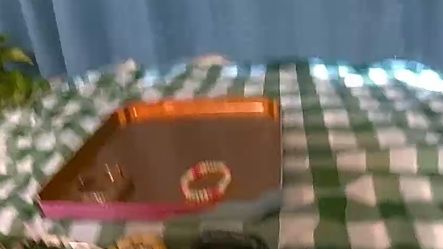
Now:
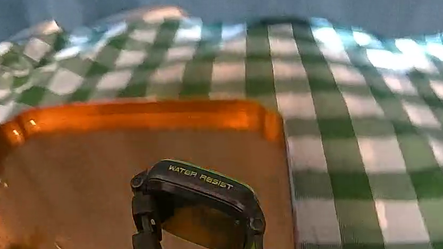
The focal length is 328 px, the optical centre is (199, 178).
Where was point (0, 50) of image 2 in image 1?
[90, 76]
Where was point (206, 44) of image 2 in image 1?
[239, 78]
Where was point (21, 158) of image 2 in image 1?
[129, 129]
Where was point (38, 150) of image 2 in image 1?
[140, 125]
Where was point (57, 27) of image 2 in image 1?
[135, 65]
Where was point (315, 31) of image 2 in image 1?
[311, 67]
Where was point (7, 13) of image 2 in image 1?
[97, 54]
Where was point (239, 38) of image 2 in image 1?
[261, 74]
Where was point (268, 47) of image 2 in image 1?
[279, 77]
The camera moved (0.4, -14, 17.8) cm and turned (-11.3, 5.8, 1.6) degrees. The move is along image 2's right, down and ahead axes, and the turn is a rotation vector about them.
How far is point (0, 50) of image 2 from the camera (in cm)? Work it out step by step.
In image 1: (90, 76)
Lens distortion: too large to triangulate
Depth ~ 44.0 cm
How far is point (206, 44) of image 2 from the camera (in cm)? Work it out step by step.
In image 1: (239, 78)
Lens distortion: too large to triangulate
Depth ~ 36.0 cm
